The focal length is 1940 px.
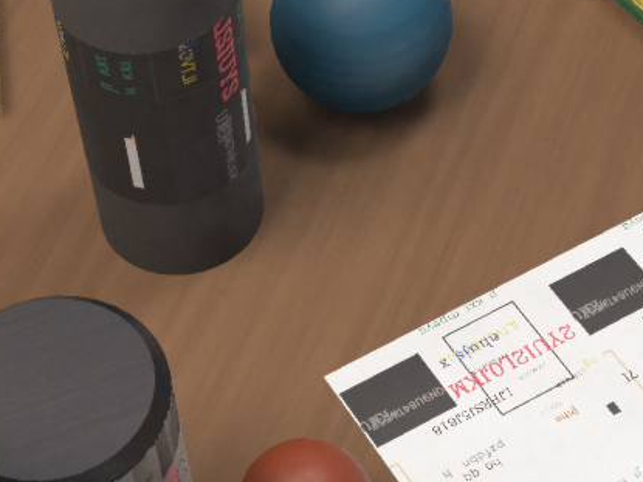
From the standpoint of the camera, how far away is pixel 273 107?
2.407 ft

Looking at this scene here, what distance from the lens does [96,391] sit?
1.685 ft

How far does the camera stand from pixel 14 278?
0.690 metres

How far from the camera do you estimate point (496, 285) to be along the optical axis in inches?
26.72

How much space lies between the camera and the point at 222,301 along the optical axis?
68.0 centimetres

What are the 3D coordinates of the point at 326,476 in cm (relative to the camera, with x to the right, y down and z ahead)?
(0.1, 7.1, 58.7)

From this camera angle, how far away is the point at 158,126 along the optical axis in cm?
62.4

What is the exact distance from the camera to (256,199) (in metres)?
0.687

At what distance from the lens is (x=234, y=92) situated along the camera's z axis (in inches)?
24.93

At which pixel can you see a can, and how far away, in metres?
(82, 448), 0.503 metres
